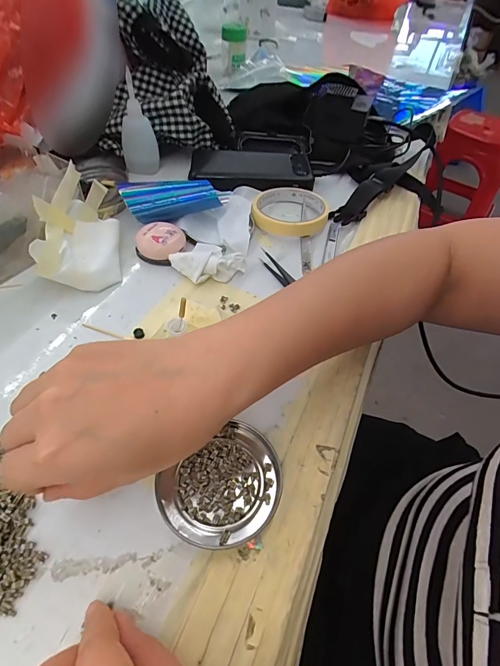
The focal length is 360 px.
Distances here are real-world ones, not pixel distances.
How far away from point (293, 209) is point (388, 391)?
90.6cm

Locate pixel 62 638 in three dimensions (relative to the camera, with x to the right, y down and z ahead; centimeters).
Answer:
(-9.6, 15.6, 18.5)

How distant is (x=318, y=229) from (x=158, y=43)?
31.2 cm

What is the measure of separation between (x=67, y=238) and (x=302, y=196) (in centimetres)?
27.5

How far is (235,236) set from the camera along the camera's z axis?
396 millimetres

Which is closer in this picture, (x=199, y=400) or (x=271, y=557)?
(x=199, y=400)

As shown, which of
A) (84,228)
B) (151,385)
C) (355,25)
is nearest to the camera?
(151,385)

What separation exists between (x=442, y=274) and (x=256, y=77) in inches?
25.98

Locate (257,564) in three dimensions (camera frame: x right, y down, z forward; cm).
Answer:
(0.5, 13.6, 21.3)

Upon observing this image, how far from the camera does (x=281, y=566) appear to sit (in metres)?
0.21

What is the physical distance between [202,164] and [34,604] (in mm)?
449

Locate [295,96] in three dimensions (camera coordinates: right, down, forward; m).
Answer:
(0.071, -0.367, 0.561)

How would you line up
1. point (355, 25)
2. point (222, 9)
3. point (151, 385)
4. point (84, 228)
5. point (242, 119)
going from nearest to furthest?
point (151, 385)
point (84, 228)
point (242, 119)
point (222, 9)
point (355, 25)

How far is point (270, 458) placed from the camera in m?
0.25

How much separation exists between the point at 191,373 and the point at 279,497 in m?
0.11

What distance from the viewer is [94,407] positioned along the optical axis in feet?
0.53

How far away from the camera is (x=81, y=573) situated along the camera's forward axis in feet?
0.67

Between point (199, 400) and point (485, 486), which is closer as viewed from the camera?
point (199, 400)

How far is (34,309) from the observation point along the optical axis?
1.053 feet

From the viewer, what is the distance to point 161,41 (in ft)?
1.47

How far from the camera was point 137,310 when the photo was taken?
1.074 feet

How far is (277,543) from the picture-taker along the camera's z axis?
0.22 m

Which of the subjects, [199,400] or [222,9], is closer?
[199,400]
